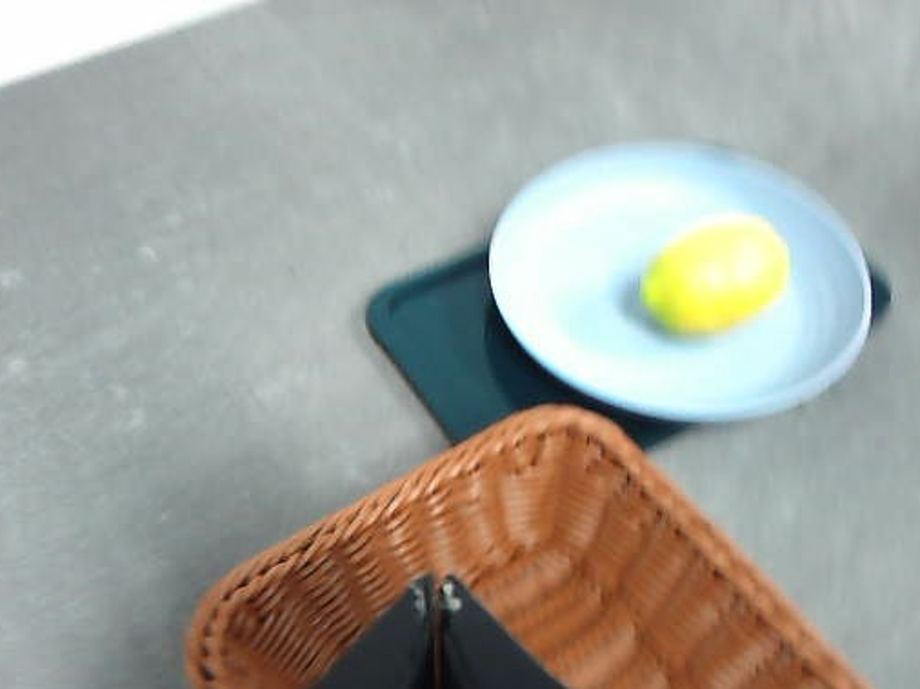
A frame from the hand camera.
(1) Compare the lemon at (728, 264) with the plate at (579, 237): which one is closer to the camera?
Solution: The lemon.
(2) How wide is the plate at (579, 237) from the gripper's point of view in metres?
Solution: 0.201 metres.
